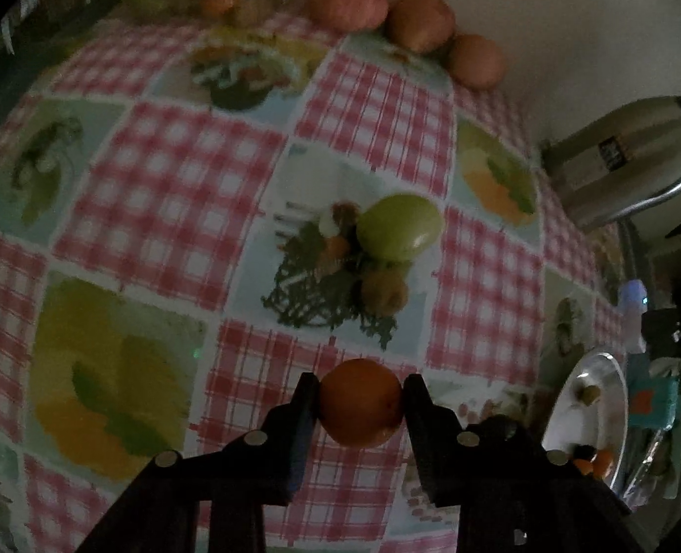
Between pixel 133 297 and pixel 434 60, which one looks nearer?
pixel 133 297

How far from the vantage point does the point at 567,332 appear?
24.0 centimetres

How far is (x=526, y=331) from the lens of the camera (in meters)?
0.217

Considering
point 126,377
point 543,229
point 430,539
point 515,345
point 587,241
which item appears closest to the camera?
point 126,377

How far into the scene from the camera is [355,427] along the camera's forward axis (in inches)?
3.87

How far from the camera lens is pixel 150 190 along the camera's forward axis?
0.497 ft

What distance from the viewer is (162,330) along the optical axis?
0.453 ft

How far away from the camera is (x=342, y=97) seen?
20.9 cm

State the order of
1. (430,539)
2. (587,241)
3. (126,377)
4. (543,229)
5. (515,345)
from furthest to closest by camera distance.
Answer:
(587,241) > (543,229) > (515,345) > (430,539) > (126,377)

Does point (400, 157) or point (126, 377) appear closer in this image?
point (126, 377)

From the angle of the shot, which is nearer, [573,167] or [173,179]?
[173,179]

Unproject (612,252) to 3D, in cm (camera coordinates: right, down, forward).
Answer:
(41.4, -4.8, 32.6)

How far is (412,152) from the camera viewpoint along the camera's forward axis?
0.217 m

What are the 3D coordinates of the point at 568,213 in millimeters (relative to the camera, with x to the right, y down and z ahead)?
(277, -85, 291)

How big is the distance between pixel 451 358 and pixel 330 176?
0.474 ft

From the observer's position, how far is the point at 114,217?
0.141 meters

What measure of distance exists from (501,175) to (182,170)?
0.268 metres

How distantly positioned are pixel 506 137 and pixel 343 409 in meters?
0.327

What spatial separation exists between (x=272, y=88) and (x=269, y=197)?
0.317ft

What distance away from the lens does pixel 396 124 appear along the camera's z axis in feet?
0.717

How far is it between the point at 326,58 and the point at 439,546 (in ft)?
1.340

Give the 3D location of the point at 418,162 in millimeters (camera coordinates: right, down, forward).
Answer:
(59, -89, 217)

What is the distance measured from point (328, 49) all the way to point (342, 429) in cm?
29.4
